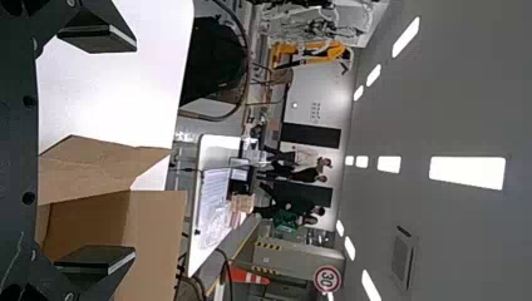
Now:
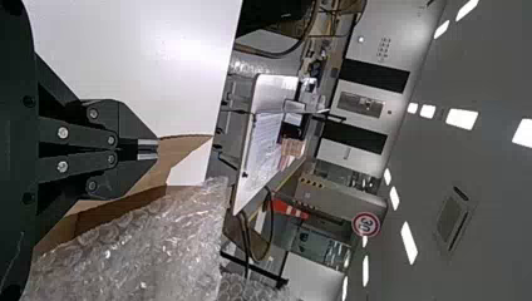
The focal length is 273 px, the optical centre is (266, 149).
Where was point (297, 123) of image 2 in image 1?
[244, 178]
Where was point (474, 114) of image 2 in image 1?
[398, 159]
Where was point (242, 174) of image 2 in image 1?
[195, 232]
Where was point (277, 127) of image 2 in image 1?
[225, 184]
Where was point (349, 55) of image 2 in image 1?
[286, 119]
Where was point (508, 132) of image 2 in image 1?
[425, 170]
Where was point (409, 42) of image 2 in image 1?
[335, 104]
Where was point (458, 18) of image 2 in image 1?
[368, 83]
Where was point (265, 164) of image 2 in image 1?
[216, 221]
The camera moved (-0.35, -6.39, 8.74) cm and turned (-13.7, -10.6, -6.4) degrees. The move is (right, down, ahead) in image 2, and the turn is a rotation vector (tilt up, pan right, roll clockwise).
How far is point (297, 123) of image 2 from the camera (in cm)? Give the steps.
Match in image 1: (244, 178)
Lens distortion: small
Corrected for the turn = (244, 178) rotated by (13.7, 10.6, 6.4) degrees = (295, 113)
Disparity in y = 113 - 123 = -10 px
Pixels from centre = 113 - 149 = -36 px
Depth = (focal length × move down - pixels from centre × move ahead) / disparity = (273 × (-6.39) - (-36) × 8.74) / (-10) = (-1744.47 - (-314.64)) / (-10) = -1429.83 / (-10) = 143.0 cm
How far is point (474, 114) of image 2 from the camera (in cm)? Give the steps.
Match in image 1: (398, 159)
Lens distortion: small
Corrected for the turn = (398, 159) rotated by (13.7, 10.6, 6.4) degrees = (472, 110)
Disparity in y = 110 - 114 = -4 px, too small to triangulate
Depth ≈ 400.7 cm
